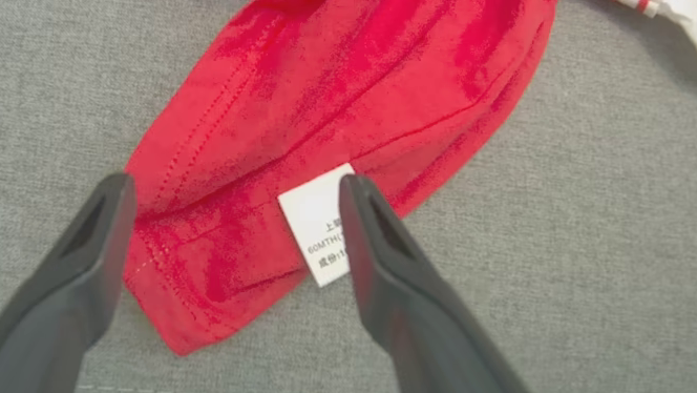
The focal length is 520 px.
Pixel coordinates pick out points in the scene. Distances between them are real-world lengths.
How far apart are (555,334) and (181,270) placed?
0.434 ft

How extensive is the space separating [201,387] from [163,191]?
6.6cm

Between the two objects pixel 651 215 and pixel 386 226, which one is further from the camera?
pixel 651 215

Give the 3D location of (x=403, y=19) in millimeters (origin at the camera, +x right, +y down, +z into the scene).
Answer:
(19, -61, 183)

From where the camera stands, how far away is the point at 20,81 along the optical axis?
6.02 inches

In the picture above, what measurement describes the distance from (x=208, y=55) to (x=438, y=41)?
0.08 metres

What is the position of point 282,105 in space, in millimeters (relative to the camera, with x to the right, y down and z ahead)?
(-19, -27, 151)

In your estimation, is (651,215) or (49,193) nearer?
(49,193)

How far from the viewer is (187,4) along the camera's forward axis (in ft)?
0.60

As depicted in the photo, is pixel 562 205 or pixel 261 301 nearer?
pixel 261 301

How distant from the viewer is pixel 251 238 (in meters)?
0.16

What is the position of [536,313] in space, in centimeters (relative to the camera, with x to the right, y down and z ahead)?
(6.3, 4.0, 20.0)

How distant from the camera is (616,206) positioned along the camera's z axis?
0.723ft

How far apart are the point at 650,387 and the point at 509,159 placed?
0.09m

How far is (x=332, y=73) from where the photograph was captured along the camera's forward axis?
0.16 m

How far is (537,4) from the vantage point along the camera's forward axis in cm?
20.1

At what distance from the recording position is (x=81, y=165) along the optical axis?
6.07 inches

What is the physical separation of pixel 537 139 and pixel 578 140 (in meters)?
0.02

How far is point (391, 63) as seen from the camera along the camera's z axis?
178 millimetres

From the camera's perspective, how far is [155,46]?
174 mm

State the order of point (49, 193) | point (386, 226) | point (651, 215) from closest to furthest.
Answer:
point (386, 226) < point (49, 193) < point (651, 215)

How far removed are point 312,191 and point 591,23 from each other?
0.532 ft

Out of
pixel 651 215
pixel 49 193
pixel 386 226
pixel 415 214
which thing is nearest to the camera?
pixel 386 226
